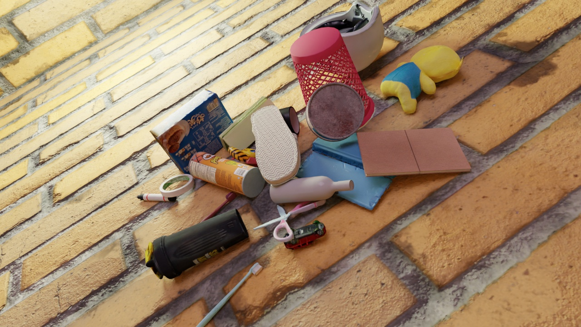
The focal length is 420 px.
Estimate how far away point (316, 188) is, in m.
0.88
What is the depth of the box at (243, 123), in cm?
119.6
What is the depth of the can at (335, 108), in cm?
95.7
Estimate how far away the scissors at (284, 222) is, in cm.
88.9
